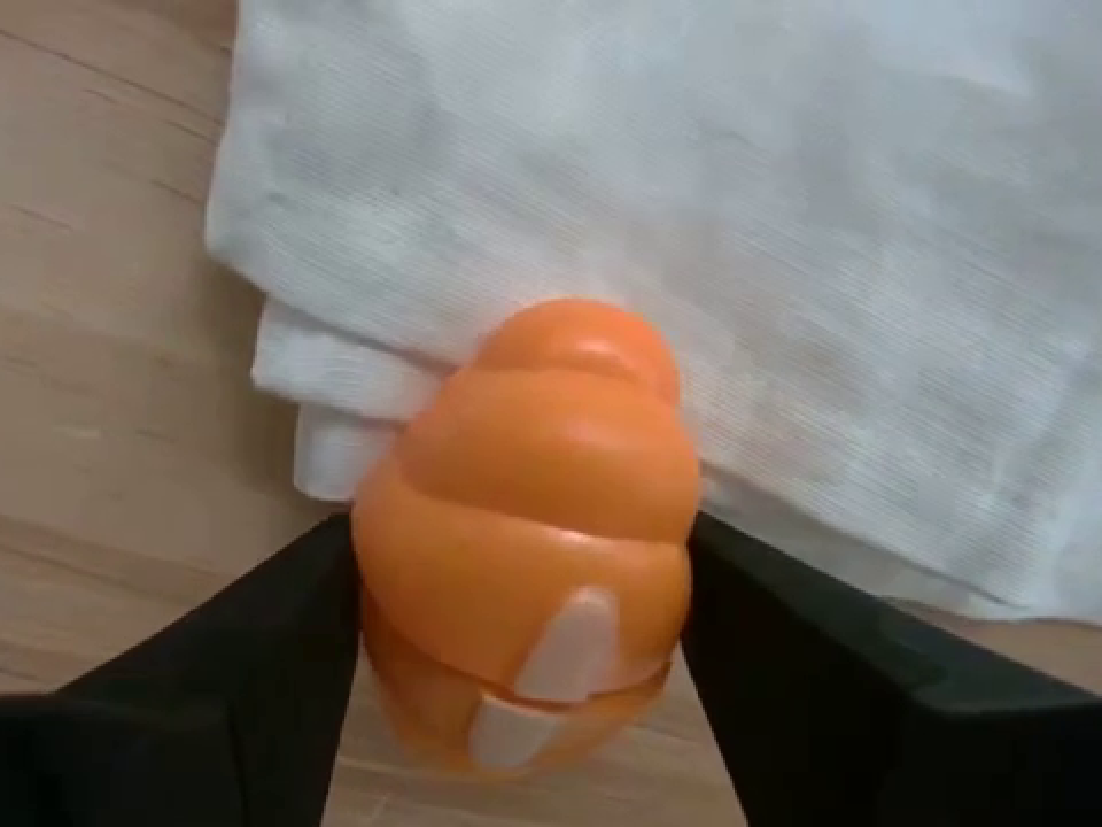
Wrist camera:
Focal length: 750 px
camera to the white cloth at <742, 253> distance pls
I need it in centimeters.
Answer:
Estimated at 9.7 centimeters.
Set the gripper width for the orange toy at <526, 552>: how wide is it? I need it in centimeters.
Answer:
Maybe 4.0 centimeters.
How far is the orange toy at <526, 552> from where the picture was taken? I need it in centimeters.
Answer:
Depth: 8.1 centimeters.
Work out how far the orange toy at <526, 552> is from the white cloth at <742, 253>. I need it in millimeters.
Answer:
About 49 millimeters, straight-line.
